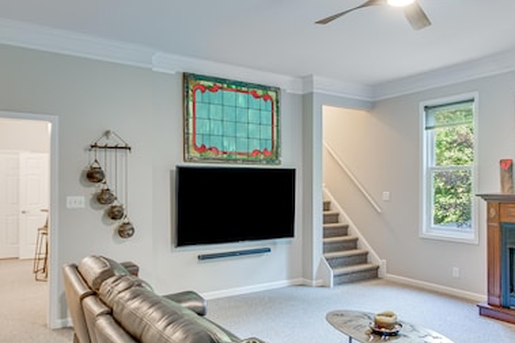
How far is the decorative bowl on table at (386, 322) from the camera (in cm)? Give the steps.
Endpoints: (370, 325), (402, 325)
Actual size ≈ 19.9 cm
Size in pixels = 402 - 370 = 32 px
Focal length ≈ 430 px
Distance from the camera = focal length · actual size / size in pixels = 430 · 19.9 / 32 = 267.4 cm
